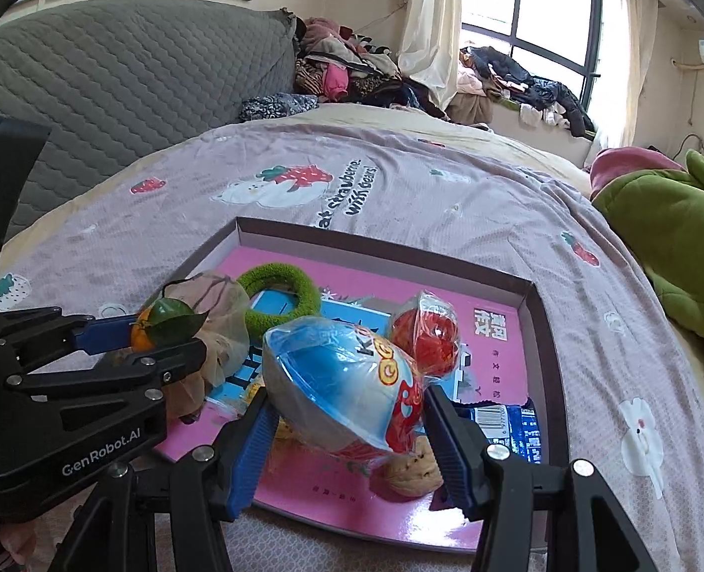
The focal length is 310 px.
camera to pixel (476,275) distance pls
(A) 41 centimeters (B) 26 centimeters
(B) 26 centimeters
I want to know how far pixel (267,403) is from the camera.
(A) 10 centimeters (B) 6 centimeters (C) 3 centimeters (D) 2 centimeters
(A) 10 centimeters
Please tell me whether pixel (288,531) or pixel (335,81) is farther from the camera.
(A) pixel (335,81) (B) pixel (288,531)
(A) pixel (335,81)
